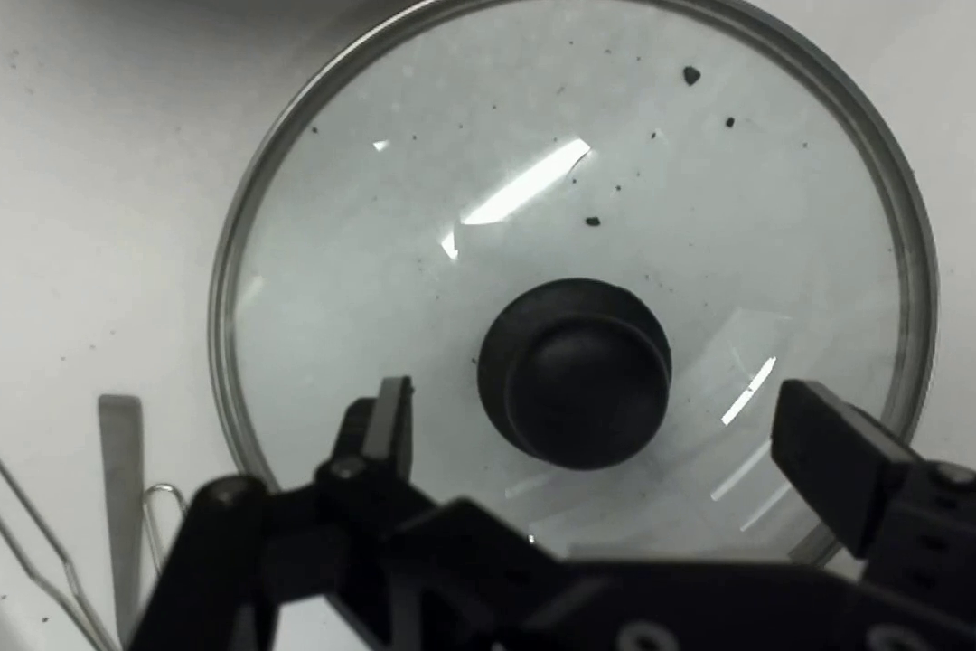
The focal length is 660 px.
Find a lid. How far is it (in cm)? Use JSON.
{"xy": [623, 147], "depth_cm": 22.6}
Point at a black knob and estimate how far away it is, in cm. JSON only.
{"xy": [575, 367], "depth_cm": 18.5}
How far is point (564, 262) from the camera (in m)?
0.235
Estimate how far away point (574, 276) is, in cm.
23.5
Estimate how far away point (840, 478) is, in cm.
13.2
